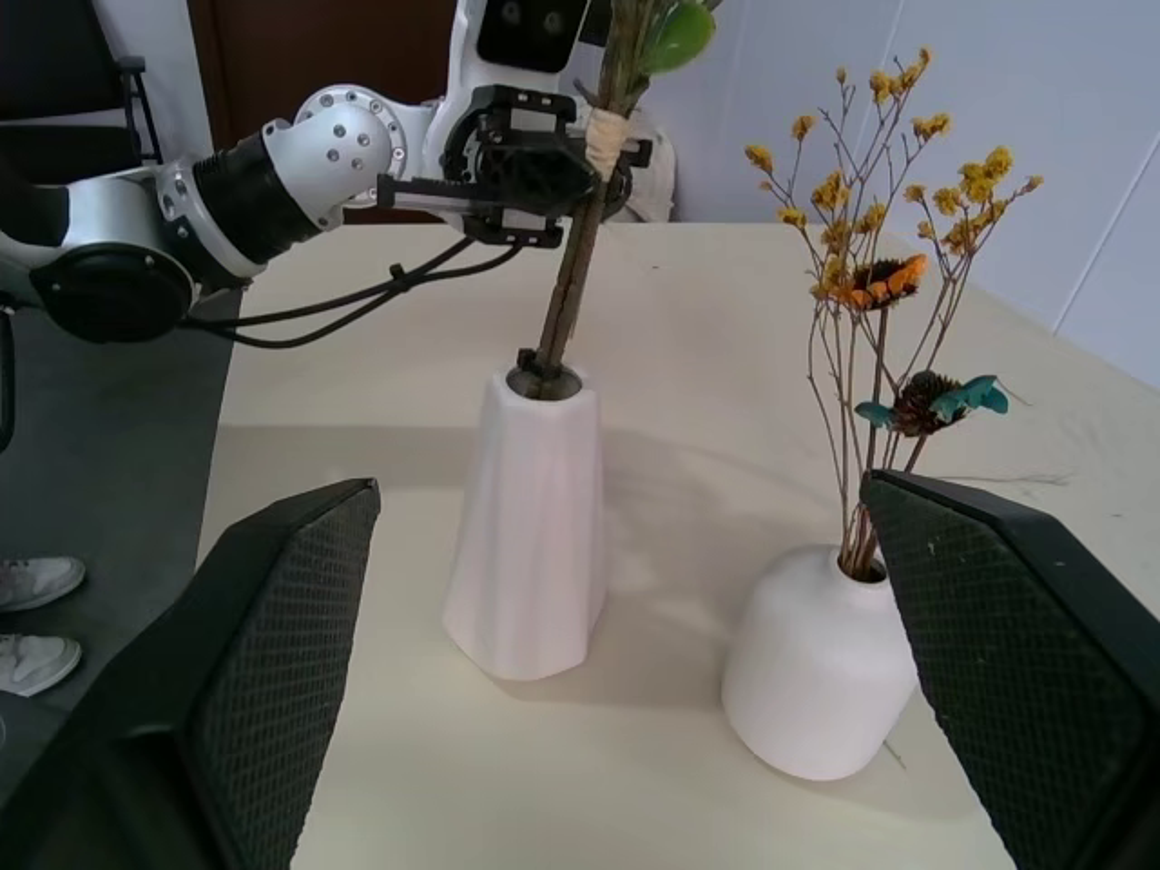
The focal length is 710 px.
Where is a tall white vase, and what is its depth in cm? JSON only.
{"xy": [526, 593], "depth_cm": 29.8}
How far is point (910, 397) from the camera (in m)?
0.256
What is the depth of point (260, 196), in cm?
34.4
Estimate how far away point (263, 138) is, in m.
0.344
